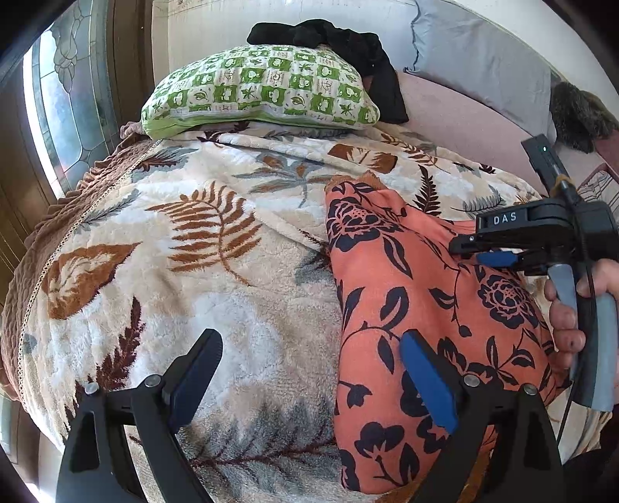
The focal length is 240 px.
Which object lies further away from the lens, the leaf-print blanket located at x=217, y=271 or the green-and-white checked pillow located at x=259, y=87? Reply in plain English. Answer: Between the leaf-print blanket located at x=217, y=271 and the green-and-white checked pillow located at x=259, y=87, the object deeper in the scene is the green-and-white checked pillow.
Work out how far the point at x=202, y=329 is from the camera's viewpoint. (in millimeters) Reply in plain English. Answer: In this image, the depth of the point at x=202, y=329 is roughly 163 mm.
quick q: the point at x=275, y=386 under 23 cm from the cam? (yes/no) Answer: Yes.
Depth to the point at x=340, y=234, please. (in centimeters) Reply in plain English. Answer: The point at x=340, y=234 sits 18.4 cm from the camera.
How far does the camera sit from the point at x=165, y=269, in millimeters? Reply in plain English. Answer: Relative to the camera, the point at x=165, y=269 sits at a depth of 194 mm.
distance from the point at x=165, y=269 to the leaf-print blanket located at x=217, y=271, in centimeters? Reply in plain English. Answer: In the real scene, the point at x=165, y=269 and the leaf-print blanket located at x=217, y=271 are separated by 5.2 cm, point to point.
